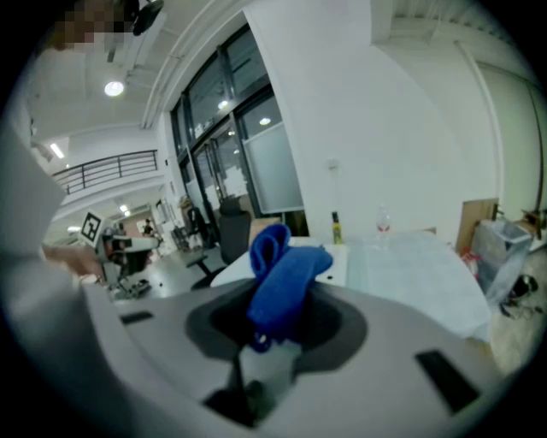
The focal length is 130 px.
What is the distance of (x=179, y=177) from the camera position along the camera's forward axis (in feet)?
10.904

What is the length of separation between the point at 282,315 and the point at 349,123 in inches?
54.85

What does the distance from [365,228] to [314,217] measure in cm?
54.5

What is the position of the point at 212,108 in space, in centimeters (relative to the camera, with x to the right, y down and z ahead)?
(-141.7, -235.1, 217.6)

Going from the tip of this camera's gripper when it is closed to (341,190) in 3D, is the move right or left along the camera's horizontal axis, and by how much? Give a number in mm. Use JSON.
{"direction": "right", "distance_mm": 643}

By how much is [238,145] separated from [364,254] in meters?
2.221

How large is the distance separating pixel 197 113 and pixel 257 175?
8.652 feet

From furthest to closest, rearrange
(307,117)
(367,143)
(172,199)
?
(172,199)
(307,117)
(367,143)

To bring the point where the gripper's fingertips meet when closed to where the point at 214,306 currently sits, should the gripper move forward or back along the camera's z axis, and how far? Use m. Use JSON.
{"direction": "back", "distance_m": 0.050}

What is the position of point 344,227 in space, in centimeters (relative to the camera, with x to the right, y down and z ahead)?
(72.2, 14.3, 125.5)

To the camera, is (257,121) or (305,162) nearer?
(305,162)

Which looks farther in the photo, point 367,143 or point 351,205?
point 351,205

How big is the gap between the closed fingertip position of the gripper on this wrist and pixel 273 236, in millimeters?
35

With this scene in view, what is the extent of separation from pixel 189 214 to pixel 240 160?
69.75 inches

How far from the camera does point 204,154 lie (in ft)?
8.352

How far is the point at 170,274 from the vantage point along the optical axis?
224.8cm

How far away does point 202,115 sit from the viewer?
7.851ft

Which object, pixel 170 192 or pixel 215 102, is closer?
pixel 215 102

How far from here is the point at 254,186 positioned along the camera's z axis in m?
2.114

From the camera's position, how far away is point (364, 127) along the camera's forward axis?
2.852 ft

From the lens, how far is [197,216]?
263.6 centimetres

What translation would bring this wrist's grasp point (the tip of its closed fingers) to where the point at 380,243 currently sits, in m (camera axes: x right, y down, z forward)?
(0.519, 0.089, 0.413)

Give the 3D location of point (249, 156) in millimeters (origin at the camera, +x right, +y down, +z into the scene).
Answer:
(-443, -977, 2013)

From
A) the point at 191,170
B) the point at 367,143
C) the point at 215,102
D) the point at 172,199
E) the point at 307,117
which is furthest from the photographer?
the point at 172,199

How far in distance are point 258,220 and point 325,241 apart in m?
1.346

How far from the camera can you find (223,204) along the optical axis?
4.190 feet

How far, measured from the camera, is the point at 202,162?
2665mm
